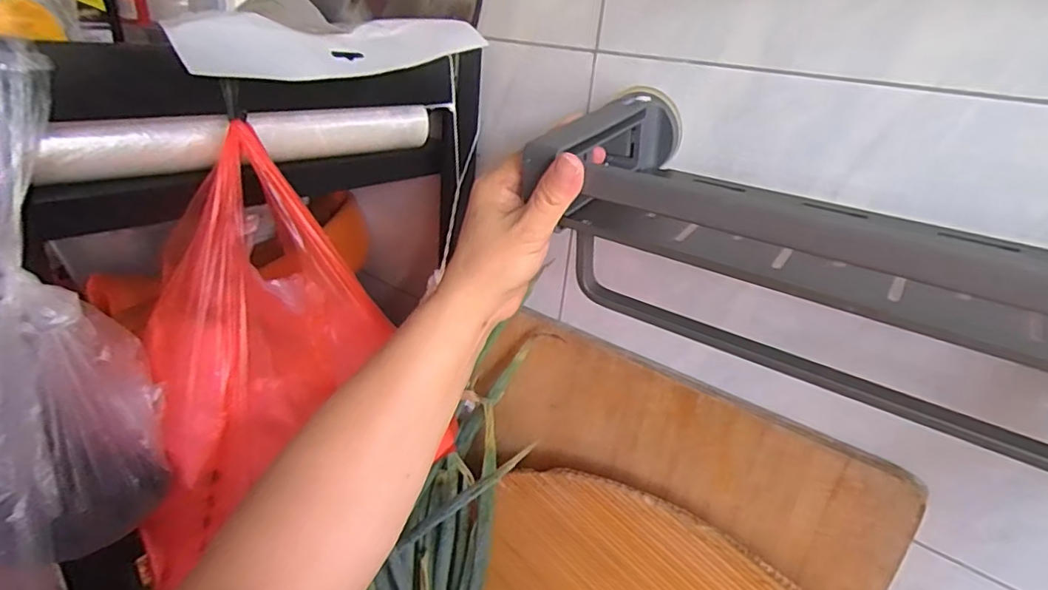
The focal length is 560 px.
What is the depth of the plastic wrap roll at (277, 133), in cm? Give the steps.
Edges: (37, 155), (428, 120)
True size: about 28.8 cm
Apparent size = sqrt((428 - 37)^2 + (155 - 120)^2) = 393 px
Distance from the camera = focal length * true size / apparent size = 560 * 28.8 / 393 = 41.0 cm
